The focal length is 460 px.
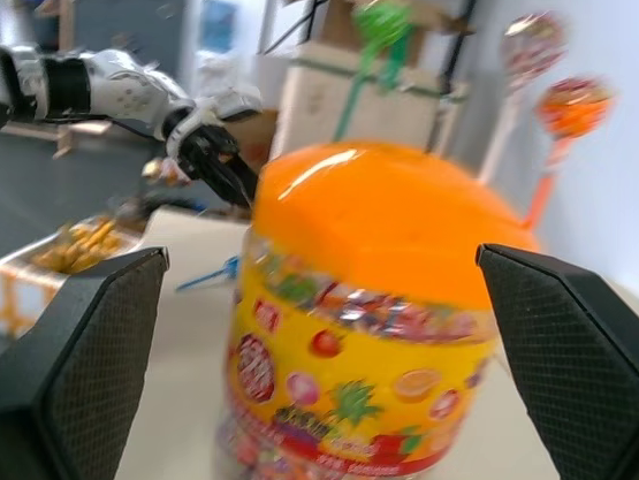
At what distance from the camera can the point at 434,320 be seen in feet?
0.60

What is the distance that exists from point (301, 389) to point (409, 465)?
0.07 m

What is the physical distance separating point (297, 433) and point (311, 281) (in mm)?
82

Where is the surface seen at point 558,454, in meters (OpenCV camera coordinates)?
(0.038, 0.034, 0.074)

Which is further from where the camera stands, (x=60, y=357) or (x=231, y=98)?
(x=231, y=98)

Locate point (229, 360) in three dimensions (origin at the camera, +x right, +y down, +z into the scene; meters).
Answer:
(-0.049, 0.066, 0.246)

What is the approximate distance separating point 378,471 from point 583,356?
0.18 metres

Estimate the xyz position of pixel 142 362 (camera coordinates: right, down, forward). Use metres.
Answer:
(-0.033, 0.023, 0.084)

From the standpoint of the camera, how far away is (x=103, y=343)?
67mm

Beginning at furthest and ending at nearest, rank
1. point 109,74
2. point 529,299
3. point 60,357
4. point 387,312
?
point 109,74, point 387,312, point 529,299, point 60,357

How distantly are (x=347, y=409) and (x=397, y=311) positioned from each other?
56 mm

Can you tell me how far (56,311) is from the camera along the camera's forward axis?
6.8 centimetres

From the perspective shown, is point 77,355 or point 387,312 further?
point 387,312

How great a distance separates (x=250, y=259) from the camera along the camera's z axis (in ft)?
0.72

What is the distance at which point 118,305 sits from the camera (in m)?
0.07

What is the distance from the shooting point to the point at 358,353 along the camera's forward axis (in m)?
0.19

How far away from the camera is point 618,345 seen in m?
0.06

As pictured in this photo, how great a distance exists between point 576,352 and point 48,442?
75 mm

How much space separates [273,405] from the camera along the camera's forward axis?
22.1cm

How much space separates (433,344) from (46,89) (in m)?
0.39

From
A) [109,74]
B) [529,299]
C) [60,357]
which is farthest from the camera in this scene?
[109,74]

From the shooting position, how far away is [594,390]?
6.7 centimetres

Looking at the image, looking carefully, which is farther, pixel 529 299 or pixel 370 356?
pixel 370 356
